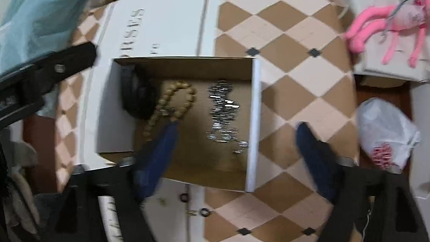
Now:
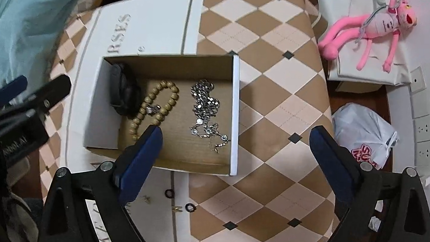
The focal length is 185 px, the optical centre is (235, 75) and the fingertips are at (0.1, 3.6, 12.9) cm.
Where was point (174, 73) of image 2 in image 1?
[190, 73]
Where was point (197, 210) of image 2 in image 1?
[211, 215]
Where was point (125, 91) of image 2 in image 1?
[138, 91]
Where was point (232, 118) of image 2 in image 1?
[252, 124]
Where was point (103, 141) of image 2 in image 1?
[117, 144]
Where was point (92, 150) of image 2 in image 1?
[103, 155]
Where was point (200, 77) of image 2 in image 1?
[218, 78]
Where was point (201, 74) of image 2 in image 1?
[219, 75]
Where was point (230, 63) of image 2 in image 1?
[250, 65]
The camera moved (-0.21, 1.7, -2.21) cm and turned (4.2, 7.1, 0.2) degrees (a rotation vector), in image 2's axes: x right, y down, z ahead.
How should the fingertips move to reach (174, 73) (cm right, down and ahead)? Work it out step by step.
Match in image 1: (190, 73)
Lens distortion: small
Corrected for the turn = (190, 73) rotated by (-4.2, -7.1, -0.2) degrees = (165, 87)
Disparity in y = 87 - 73 = 14 px
Pixels from centre = 87 - 75 = 12 px
Depth = (focal length * move down - pixels from centre * move ahead) / disparity = (185 * 1.7 - 12 * (-2.21)) / 14 = (314.5 - (-26.52)) / 14 = 341.02 / 14 = 24.4 cm
Right of the camera ~ -8.4 cm
Down from the camera ~ -0.2 cm
From the fingertips = (right, down, depth) - fingertips = (-8.4, -0.2, 24.4) - (0.1, 3.6, 12.9) = (-8.5, -3.8, 11.5) cm
Between the fingers? no
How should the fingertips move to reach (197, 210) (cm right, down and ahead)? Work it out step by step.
Match in image 1: (211, 215)
Lens distortion: too large to triangulate
Estimated depth ~ 18.8 cm
Right of the camera ~ -5.0 cm
Down from the camera ~ 17.5 cm
From the fingertips = (right, down, depth) - fingertips = (-5.0, 17.5, 18.8) - (0.1, 3.6, 12.9) = (-5.1, 13.9, 5.9) cm
Between the fingers? no
